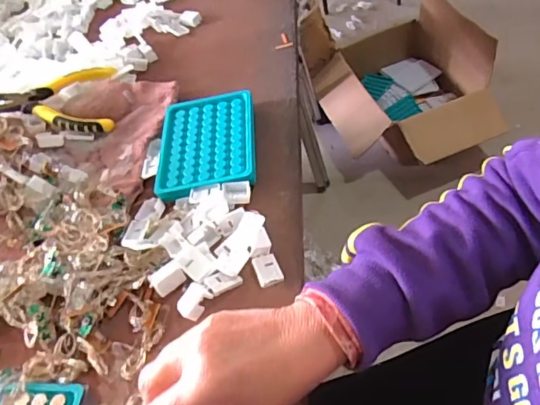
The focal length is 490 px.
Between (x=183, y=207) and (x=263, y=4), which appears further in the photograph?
(x=263, y=4)

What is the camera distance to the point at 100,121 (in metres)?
0.560

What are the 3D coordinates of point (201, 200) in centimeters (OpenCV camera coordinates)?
(-6.3, -0.2, 46.5)

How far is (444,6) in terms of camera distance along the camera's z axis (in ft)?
4.216

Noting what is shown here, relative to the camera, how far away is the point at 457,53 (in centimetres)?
133.1

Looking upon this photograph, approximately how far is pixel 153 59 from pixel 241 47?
0.396ft

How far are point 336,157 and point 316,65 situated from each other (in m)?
0.289

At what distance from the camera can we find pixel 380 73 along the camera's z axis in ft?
5.030

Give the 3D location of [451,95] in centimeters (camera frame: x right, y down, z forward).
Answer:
(55.3, -32.5, 142.5)

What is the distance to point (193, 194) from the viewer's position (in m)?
0.470

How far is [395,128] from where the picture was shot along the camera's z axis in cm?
124.4

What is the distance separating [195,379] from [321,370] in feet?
0.255

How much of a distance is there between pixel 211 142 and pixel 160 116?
0.301ft

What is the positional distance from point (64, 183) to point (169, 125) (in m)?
0.119

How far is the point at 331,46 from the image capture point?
4.758 ft

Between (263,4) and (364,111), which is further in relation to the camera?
(364,111)

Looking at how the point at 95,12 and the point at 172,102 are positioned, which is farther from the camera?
the point at 95,12

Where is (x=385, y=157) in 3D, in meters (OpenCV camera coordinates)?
(0.330, -0.129, 1.356)

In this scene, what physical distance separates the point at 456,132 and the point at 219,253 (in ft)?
3.190

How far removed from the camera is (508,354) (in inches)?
11.92

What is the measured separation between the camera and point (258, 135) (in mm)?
531

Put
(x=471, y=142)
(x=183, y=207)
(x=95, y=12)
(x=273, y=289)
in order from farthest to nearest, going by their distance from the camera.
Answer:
(x=471, y=142), (x=95, y=12), (x=183, y=207), (x=273, y=289)

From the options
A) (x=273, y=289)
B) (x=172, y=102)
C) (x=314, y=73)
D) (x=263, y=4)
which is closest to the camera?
(x=273, y=289)
